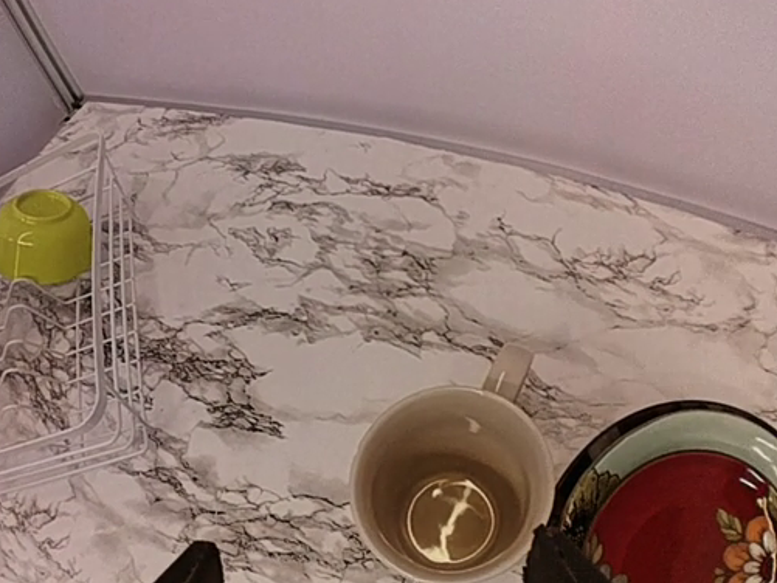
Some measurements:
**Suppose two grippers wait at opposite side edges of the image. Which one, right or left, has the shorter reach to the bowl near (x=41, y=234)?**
left

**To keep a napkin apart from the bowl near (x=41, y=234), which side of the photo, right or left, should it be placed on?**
right

